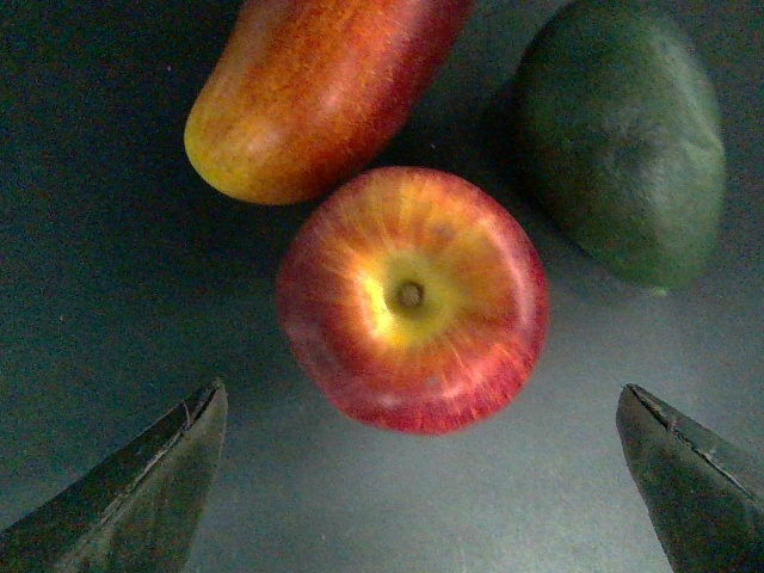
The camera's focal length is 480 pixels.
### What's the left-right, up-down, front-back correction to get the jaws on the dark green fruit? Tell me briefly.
Travel 6.0 cm to the right, 4.1 cm up and 6.3 cm forward.

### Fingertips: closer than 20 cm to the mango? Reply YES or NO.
YES

